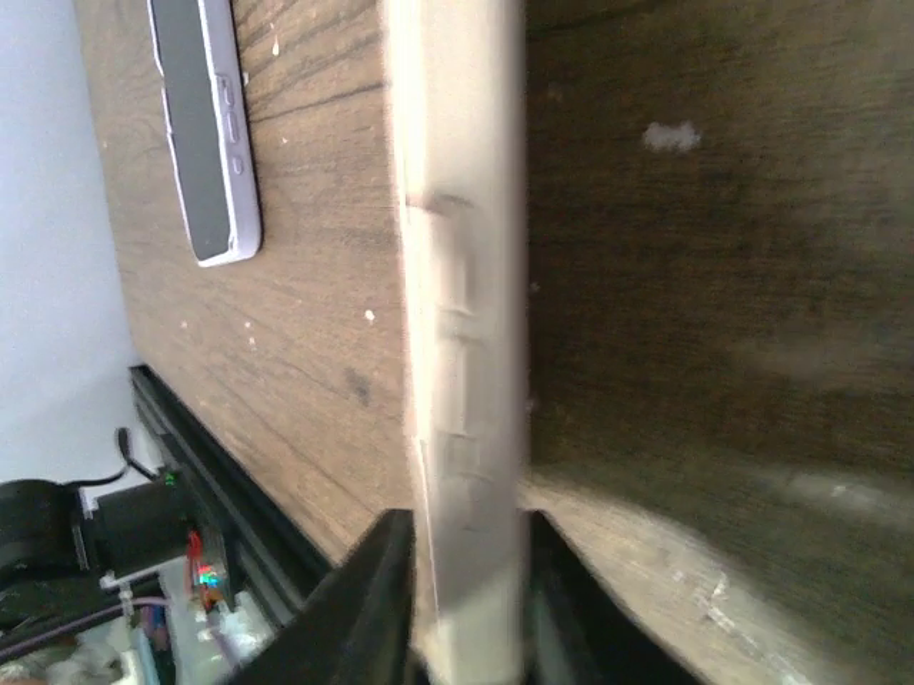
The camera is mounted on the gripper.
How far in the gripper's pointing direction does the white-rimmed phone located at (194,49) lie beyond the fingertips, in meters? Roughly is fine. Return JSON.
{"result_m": 0.18}
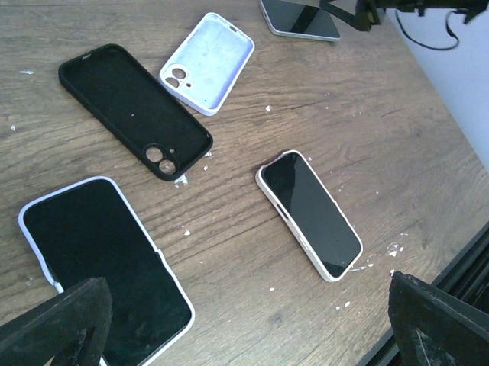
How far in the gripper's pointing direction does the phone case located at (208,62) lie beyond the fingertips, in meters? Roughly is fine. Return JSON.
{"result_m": 0.33}
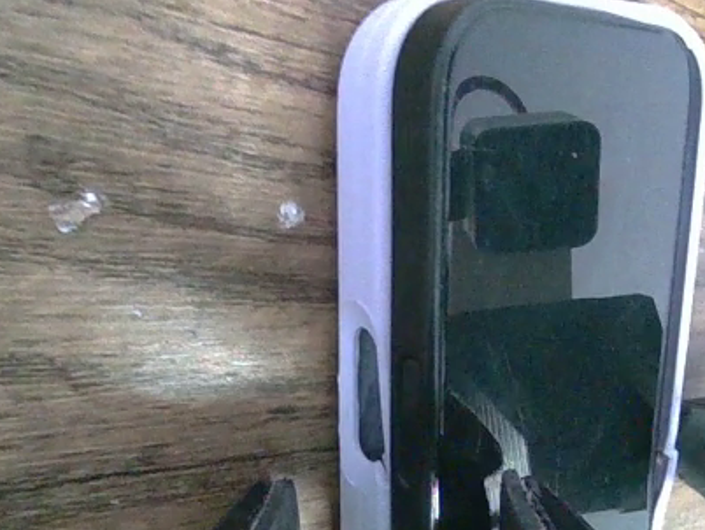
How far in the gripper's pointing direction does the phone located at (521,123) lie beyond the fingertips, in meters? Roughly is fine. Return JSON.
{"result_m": 0.02}
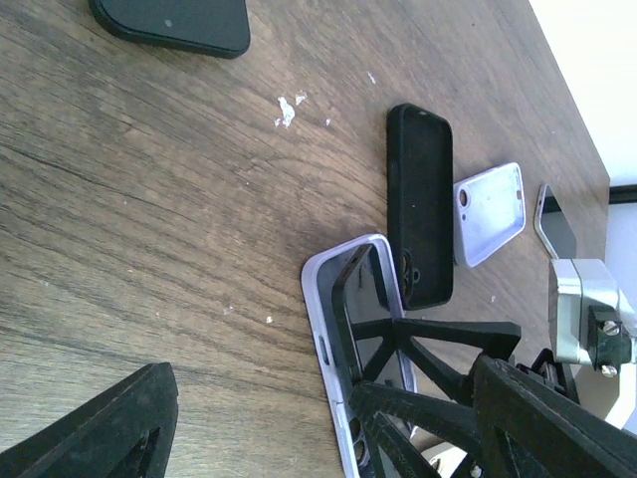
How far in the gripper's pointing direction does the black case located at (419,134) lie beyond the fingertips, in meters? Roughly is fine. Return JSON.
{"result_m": 0.24}
